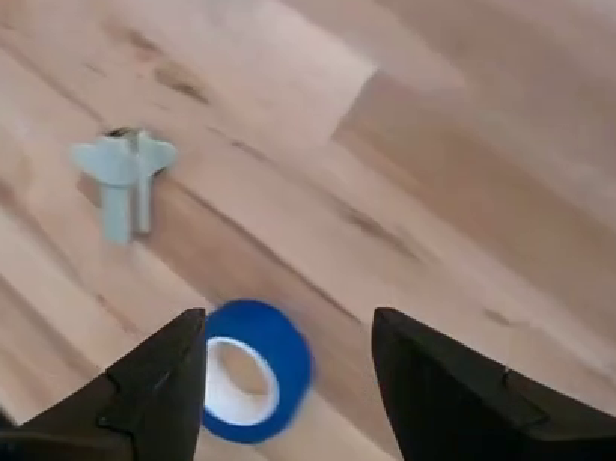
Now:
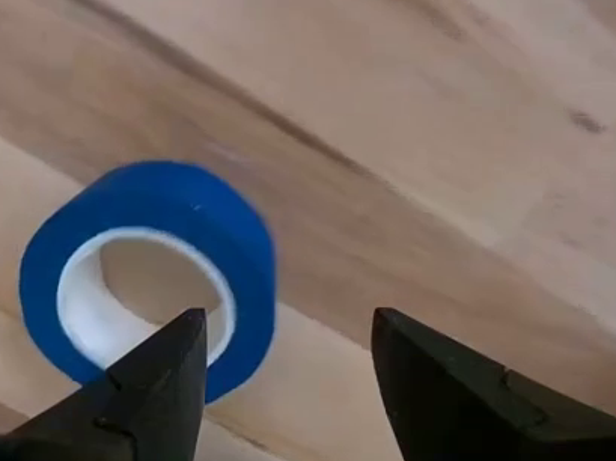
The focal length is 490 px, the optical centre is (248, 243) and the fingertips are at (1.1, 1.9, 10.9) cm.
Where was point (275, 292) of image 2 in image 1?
[308, 387]
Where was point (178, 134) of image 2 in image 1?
[267, 291]
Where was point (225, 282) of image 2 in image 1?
[273, 375]
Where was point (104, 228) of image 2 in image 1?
[217, 334]
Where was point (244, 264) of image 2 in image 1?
[287, 366]
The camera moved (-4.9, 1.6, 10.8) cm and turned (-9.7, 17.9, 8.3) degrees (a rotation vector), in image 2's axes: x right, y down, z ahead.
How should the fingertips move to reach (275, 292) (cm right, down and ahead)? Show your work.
In image 1: (308, 387)
Lens distortion: small
Corrected for the turn = (308, 387) rotated by (9.7, -17.9, -8.3) degrees = (168, 302)
Parallax in x = 168 - 275 = -107 px
Pixels from centre = 168 - 248 = -80 px
Depth = (focal length * move right - pixels from centre * move ahead) / parallax = (490 * (-4.9) - (-80) * 10.8) / (-107) = (-2401 - (-864)) / (-107) = -1537 / (-107) = 14.4 cm
Right of the camera = (x - centre x) * depth / focal length = (275 - 248) * 14.4 / 490 = 0.8 cm
Down from the camera = (y - centre y) * depth / focal length = (292 - 243) * 14.4 / 490 = 1.4 cm
Offset = (right, down, depth) - fingertips = (0.8, 1.4, 14.4) - (1.1, 1.9, 10.9) = (-0.3, -0.5, 3.5) cm
Between the fingers? no
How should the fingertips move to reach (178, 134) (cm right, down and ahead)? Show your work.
In image 1: (267, 291)
Lens distortion: small
Corrected for the turn = (267, 291) rotated by (9.7, -17.9, -8.3) degrees = (112, 216)
Parallax in y = 216 - 134 = 82 px
Pixels from centre = 216 - 243 = -27 px
Depth = (focal length * move down - pixels from centre * move ahead) / parallax = (490 * 1.6 - (-27) * 10.8) / 82 = (784 - (-291.6)) / 82 = 1075.6 / 82 = 13.1 cm
Right of the camera = (x - centre x) * depth / focal length = (178 - 248) * 13.1 / 490 = -1.9 cm
Down from the camera = (y - centre y) * depth / focal length = (134 - 243) * 13.1 / 490 = -2.9 cm
Offset = (right, down, depth) - fingertips = (-1.9, -2.9, 13.1) - (1.1, 1.9, 10.9) = (-3.0, -4.8, 2.2) cm
Between the fingers? no
